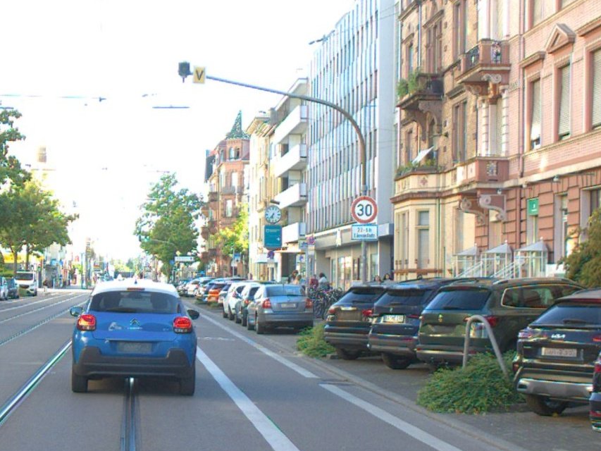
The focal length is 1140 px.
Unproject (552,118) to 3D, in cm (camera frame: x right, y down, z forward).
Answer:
(763, -308, 3609)

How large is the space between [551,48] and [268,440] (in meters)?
26.7

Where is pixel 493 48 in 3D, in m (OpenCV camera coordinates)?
(6.78, -5.94, 41.74)

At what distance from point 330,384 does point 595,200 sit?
682 inches

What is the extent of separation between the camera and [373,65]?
6179 centimetres

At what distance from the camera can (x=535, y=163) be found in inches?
1476

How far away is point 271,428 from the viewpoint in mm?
12178

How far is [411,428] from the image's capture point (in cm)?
1301

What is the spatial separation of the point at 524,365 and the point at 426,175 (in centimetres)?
3416

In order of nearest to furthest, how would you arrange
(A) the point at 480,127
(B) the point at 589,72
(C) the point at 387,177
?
1. (B) the point at 589,72
2. (A) the point at 480,127
3. (C) the point at 387,177

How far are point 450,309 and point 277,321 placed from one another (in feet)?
54.5

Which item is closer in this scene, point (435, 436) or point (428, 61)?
point (435, 436)

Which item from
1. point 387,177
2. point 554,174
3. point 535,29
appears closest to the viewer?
point 554,174

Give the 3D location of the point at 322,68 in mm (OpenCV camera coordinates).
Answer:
(1384, -10055, 78045)

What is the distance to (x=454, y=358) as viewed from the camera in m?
18.0

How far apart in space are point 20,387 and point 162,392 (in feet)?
6.59

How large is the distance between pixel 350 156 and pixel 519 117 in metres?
29.4

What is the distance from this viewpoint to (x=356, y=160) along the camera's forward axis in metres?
66.5

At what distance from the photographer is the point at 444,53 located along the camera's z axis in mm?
48405

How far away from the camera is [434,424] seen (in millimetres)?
13522

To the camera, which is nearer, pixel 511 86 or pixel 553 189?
pixel 553 189

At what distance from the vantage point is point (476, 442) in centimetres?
1210
